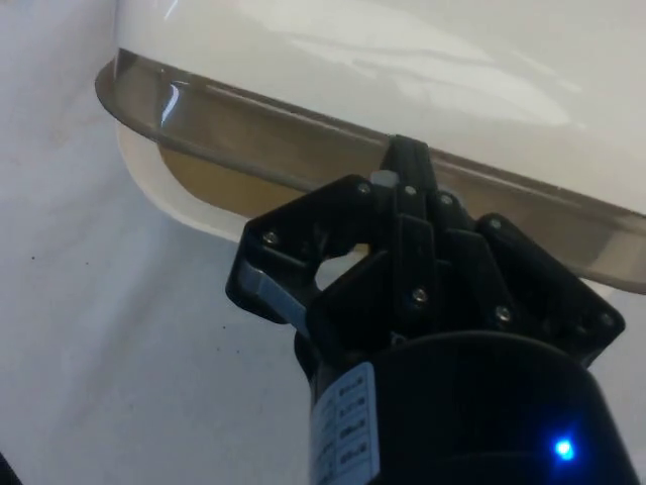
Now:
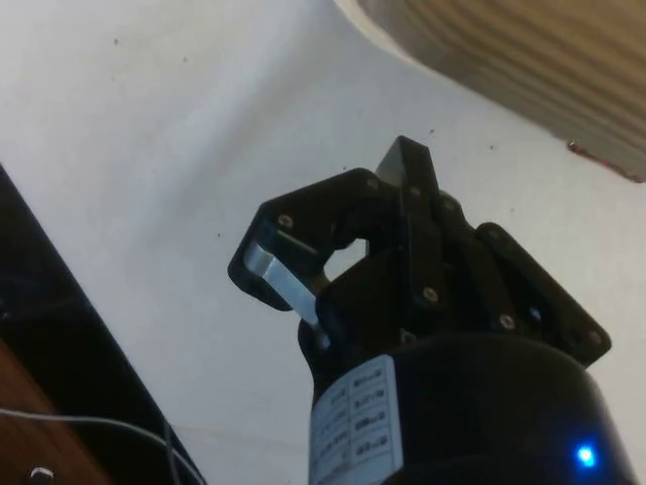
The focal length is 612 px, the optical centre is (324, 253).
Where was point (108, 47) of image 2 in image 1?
[32, 265]
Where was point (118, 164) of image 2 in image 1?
[45, 356]
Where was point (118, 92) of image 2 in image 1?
[42, 297]
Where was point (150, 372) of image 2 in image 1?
out of view
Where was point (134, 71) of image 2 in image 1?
[53, 279]
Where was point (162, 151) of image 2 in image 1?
[80, 339]
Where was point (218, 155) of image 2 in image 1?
[125, 335]
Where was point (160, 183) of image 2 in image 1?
[81, 367]
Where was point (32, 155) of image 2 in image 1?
out of view
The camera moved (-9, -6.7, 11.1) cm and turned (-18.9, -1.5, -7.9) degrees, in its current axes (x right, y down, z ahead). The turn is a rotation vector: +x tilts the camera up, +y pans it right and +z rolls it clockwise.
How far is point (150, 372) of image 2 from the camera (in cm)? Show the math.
Match in image 1: out of view, so can't triangulate
Estimated depth ~ 68.5 cm
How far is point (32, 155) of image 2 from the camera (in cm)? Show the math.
Match in image 1: out of view, so can't triangulate
Estimated depth ~ 51.8 cm
